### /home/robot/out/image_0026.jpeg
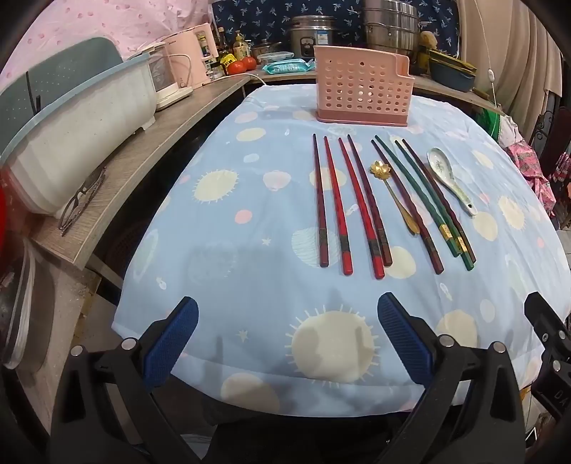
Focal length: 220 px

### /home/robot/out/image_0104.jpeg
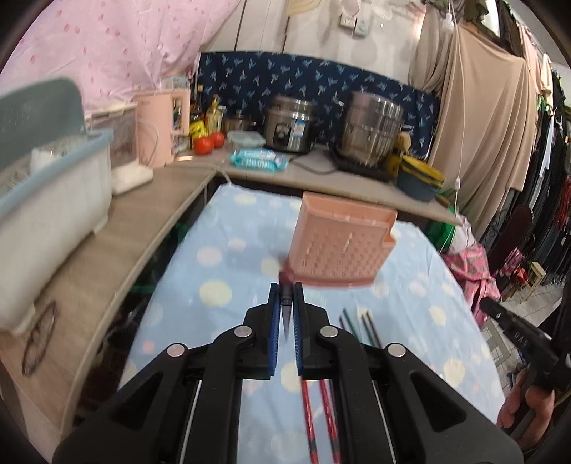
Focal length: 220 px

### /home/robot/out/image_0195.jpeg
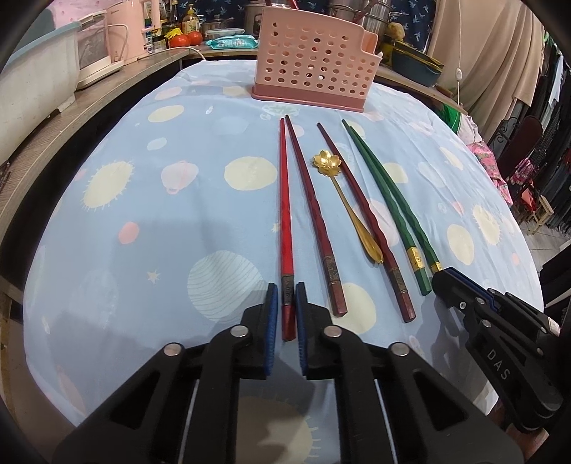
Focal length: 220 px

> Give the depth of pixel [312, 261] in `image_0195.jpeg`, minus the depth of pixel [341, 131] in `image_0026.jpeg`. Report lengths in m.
-0.199 m
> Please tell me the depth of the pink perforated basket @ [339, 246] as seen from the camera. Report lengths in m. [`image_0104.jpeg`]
roughly 0.343 m
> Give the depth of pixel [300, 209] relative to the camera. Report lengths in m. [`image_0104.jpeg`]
roughly 0.346 m
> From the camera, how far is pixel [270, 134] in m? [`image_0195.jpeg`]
roughly 0.224 m
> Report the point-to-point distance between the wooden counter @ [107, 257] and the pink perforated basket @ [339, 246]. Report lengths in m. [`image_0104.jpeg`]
roughly 0.392 m
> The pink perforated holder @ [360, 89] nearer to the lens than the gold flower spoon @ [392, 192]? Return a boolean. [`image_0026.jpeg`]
false
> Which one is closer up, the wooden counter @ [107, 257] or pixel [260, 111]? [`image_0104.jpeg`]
the wooden counter @ [107, 257]
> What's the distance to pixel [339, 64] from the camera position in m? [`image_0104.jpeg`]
roughly 0.913 m
